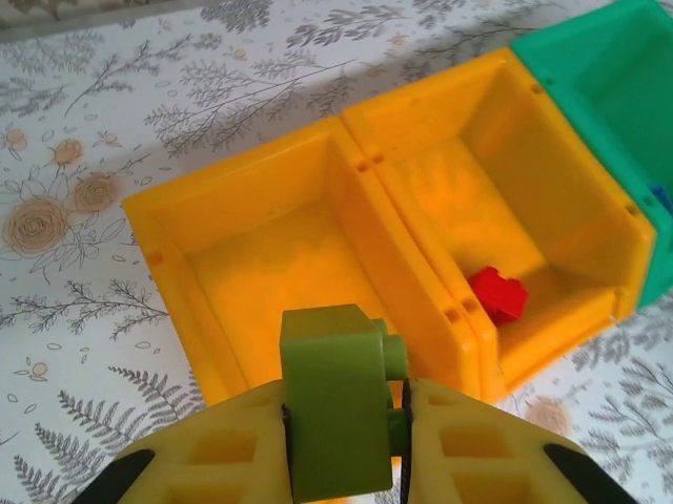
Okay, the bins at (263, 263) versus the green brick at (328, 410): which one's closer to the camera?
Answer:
The green brick.
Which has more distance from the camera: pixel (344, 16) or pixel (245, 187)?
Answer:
Pixel (344, 16).
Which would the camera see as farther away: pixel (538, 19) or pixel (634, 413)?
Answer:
Pixel (538, 19).
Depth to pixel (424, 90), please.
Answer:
Roughly 23.7 cm.
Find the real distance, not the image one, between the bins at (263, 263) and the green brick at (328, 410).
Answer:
Roughly 19.7 cm.
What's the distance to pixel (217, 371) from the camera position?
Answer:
Roughly 17.7 cm.
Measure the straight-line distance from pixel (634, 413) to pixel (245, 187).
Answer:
Roughly 28.6 cm.
